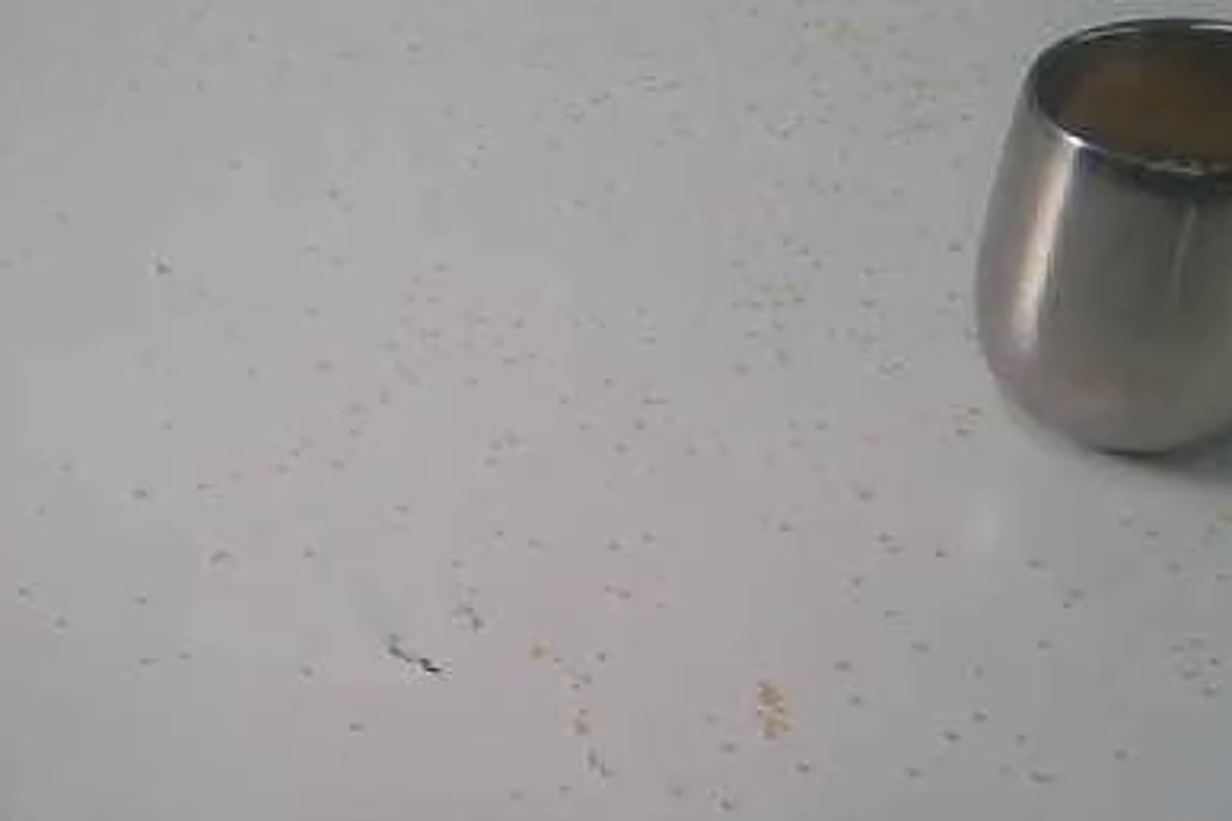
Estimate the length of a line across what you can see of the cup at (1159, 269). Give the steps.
True size ≈ 9.4 cm
Endpoints: (1114, 450), (1221, 21)
Apparent size = sqrt((1221 - 1114)^2 + (450 - 21)^2) = 442 px
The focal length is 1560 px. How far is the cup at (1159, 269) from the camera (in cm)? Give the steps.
Depth = focal length * true size / apparent size = 1560 * 9.4 / 442 = 33.2 cm
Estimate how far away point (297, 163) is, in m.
0.494
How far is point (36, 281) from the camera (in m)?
0.455
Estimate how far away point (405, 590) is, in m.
0.346
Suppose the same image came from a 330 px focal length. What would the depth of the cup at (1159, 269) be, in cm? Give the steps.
Depth = focal length * true size / apparent size = 330 * 9.4 / 442 = 7.0 cm
